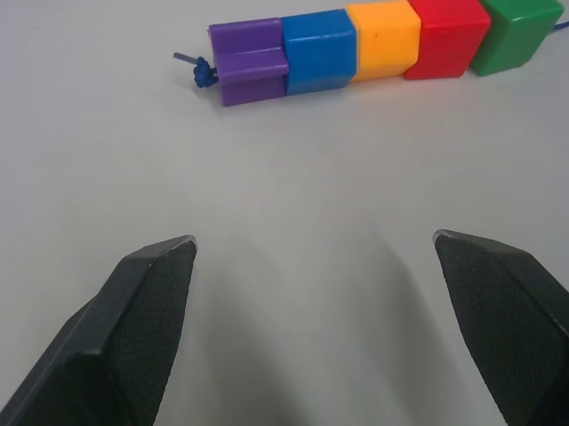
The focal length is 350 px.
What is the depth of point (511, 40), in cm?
16.8
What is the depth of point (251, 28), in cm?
15.2
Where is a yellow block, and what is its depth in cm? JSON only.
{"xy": [388, 26], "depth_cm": 15.7}
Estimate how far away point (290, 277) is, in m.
0.13
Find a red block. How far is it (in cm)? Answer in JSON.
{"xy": [455, 26], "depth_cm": 15.8}
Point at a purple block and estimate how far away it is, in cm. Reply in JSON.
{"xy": [252, 64], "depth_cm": 15.6}
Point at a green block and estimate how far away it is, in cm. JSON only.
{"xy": [522, 22], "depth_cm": 16.2}
